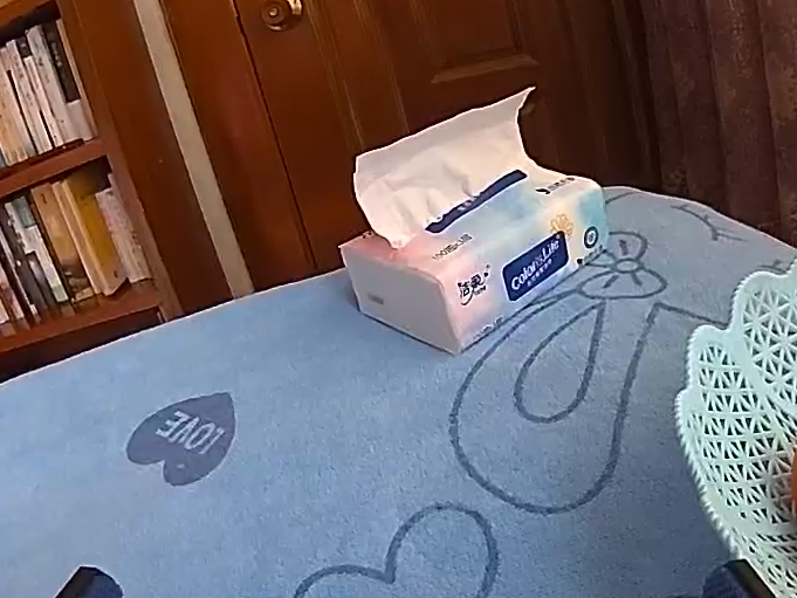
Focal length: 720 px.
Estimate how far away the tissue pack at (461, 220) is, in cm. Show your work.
Physical size ≈ 10.6 cm
Endpoints: (405, 137), (519, 307)
Size in pixels = √((519 - 405)² + (307 - 137)²) = 205 px
Depth = focal length × physical size / size in pixels = 720 × 10.6 / 205 = 37.2 cm
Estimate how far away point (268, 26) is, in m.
1.118
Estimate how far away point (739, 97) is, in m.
0.795
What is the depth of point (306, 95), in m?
1.182
